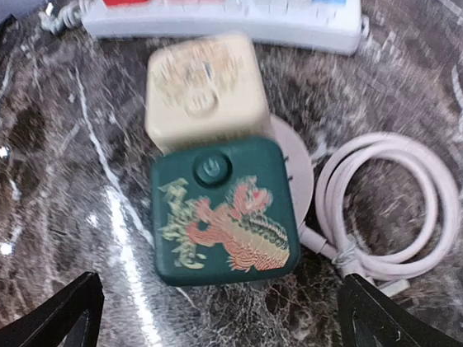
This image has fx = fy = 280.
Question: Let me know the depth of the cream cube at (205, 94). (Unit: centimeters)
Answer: Estimated at 12.4 cm.

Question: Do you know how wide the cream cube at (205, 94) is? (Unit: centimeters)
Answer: I'd put it at 5.6 cm.

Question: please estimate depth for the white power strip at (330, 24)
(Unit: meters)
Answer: About 0.203 m from the camera.

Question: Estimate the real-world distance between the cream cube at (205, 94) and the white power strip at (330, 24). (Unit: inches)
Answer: They're about 5.8 in apart.

